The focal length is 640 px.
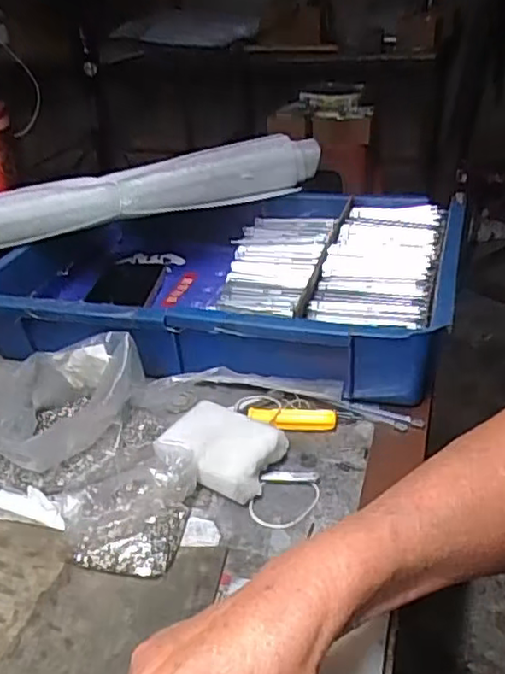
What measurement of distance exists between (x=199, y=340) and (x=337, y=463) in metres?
0.149

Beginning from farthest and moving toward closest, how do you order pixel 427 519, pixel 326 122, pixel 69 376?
1. pixel 326 122
2. pixel 69 376
3. pixel 427 519

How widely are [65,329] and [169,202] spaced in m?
0.189

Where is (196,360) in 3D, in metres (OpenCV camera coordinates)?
(-0.048, 0.021, 0.543)

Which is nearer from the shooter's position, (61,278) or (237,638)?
(237,638)

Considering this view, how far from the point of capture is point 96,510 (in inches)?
15.51

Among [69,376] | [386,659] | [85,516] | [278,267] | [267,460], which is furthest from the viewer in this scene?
[278,267]

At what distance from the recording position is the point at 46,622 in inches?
14.43

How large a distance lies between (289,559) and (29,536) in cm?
22.7

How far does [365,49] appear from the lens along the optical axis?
73.84 inches

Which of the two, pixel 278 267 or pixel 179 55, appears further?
pixel 179 55

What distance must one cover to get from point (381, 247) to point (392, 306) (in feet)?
0.370

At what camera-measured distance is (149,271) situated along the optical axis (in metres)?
0.736

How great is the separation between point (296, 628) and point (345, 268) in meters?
0.374

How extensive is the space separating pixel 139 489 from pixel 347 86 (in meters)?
1.470

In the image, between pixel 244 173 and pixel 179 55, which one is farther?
pixel 179 55

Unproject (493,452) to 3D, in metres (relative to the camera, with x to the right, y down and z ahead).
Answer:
(0.120, 0.058, 0.318)

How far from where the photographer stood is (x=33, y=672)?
1.121 feet

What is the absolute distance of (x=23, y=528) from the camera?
42.9cm

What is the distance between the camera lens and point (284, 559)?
274 mm

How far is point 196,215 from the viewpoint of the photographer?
0.686 m

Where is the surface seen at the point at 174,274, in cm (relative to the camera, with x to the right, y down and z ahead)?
(-8.9, -7.1, 73.4)

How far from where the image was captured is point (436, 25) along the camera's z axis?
1.666 metres
